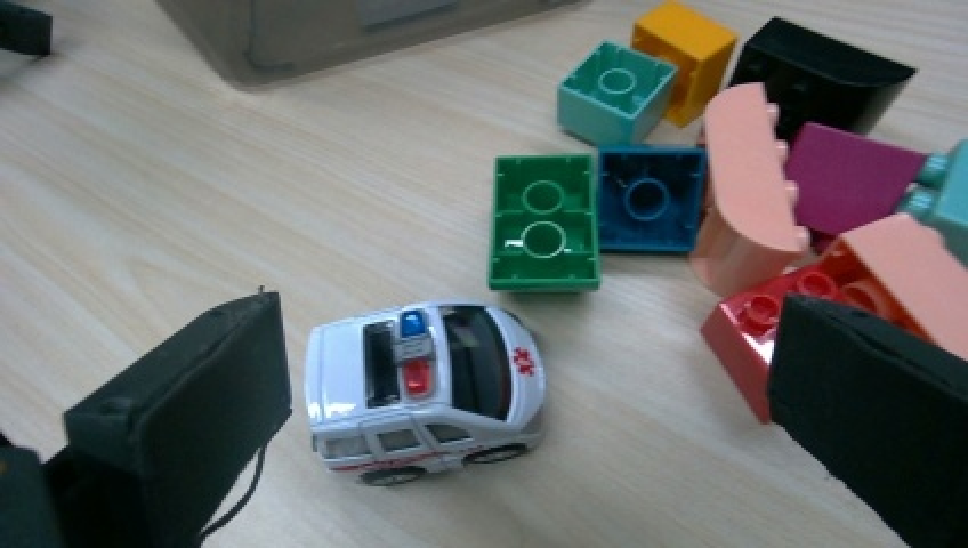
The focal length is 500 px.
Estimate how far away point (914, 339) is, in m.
0.07
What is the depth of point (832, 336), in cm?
7.1
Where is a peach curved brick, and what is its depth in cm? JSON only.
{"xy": [752, 240], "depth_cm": 13.1}
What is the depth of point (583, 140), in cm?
19.7
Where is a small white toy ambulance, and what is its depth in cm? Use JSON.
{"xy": [425, 371], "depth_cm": 12.1}
